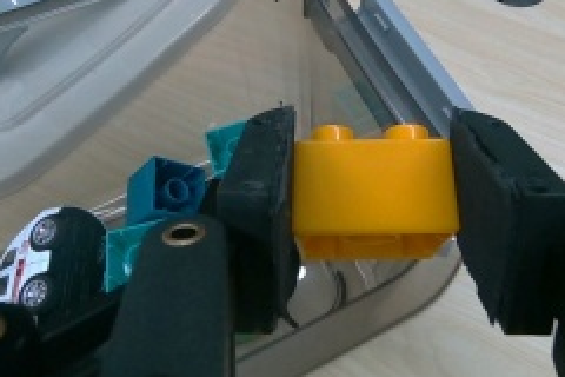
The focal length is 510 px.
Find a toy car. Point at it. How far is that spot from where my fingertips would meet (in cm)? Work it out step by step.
Where the fingertips would meet: at (369, 145), depth ≈ 11.2 cm
Toy car: at (50, 267), depth ≈ 22.6 cm
Forward = object depth − fingertip depth = 22.6 − 11.2 = 11.4 cm
Right of the fingertips ≈ -13.2 cm
Down from the fingertips ≈ 6.1 cm
Straight-line distance = √(forward² + right² + down²) = √(11.4² + (-13.2)² + 6.1²) = 18.5 cm
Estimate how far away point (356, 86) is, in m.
0.193
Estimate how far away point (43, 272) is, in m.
0.225
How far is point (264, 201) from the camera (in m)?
0.073
